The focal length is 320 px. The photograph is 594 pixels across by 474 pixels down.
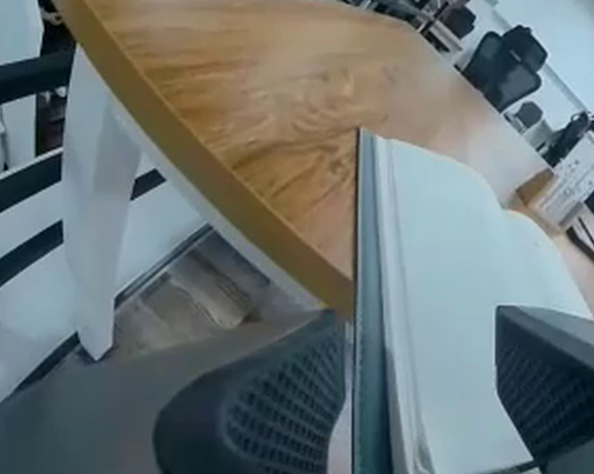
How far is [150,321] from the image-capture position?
80.4 centimetres

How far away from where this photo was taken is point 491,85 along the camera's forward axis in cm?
167.8

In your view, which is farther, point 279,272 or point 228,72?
point 228,72

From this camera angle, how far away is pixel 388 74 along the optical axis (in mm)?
358

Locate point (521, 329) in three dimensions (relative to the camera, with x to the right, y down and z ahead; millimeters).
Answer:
(57, 28, 72)

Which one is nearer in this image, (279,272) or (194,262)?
(279,272)

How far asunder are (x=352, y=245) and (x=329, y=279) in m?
0.02

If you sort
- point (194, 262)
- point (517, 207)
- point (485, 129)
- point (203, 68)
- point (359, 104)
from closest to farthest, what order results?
1. point (203, 68)
2. point (359, 104)
3. point (517, 207)
4. point (485, 129)
5. point (194, 262)

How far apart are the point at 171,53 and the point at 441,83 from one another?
54.9cm

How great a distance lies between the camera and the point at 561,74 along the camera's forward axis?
3415 millimetres

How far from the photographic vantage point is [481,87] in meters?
1.74

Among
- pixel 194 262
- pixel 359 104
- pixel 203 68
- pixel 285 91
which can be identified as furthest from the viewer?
pixel 194 262

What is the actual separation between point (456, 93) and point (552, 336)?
665 millimetres

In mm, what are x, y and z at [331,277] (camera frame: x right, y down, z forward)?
(15, 18, 148)

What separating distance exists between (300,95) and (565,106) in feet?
19.05

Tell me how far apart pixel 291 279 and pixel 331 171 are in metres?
0.07

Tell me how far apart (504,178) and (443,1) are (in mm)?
2115

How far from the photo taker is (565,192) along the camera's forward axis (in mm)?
352

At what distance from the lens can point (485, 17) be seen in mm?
3739

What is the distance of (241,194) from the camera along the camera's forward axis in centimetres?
14.7

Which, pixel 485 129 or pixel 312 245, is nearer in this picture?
pixel 312 245

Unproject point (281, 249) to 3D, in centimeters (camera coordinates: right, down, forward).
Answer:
(-0.7, 0.6, 15.1)

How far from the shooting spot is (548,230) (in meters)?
0.37
